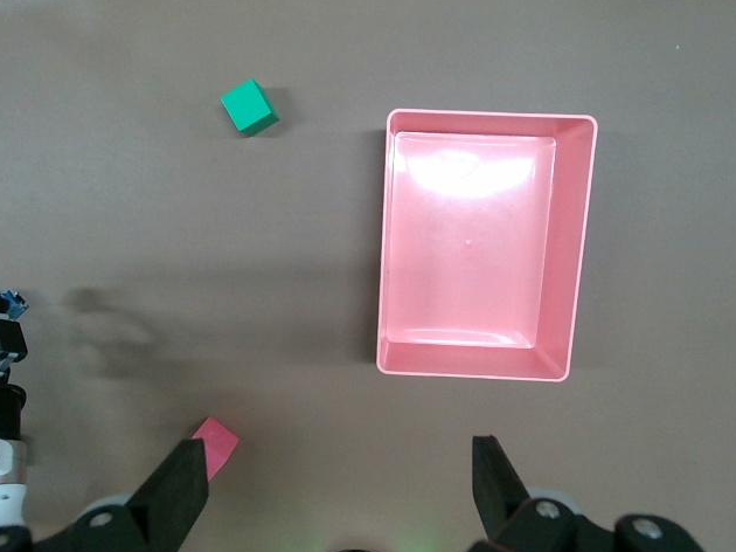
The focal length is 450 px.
Prompt: Need depth of pixel [499, 174] from the camera. (in meters) Answer in a sentence.
Response: In camera coordinates, pixel [499, 174] has a depth of 0.621 meters.

Prompt: Let me check the distance from pixel [499, 174] to pixel [54, 185]. (in meters) Answer in a sentence.
Response: The vector from pixel [499, 174] to pixel [54, 185] has a length of 0.639 meters.

Prompt: How far is pixel [35, 318] to pixel [116, 150], in meters? Answer in a sentence.
Response: A string stretched from pixel [35, 318] to pixel [116, 150] would measure 0.293 meters.

Prompt: distance from camera to pixel [116, 150], in meters? Answer in a sentence.
Response: Pixel [116, 150] is at a depth of 0.642 meters.

Prompt: Depth of pixel [262, 191] from the viewer, in meters? Answer in a sentence.
Response: Relative to the camera, pixel [262, 191] sits at a depth of 0.641 meters.

Prompt: What distance is pixel [35, 318] from the camera at, in meters? Answer in a sentence.
Response: The range from the camera to pixel [35, 318] is 0.691 meters.

Prompt: Tell me the distance between pixel [207, 241] and pixel [262, 191]. (in meters) Answer in a sentence.
Response: Between pixel [207, 241] and pixel [262, 191], the distance is 0.110 meters.

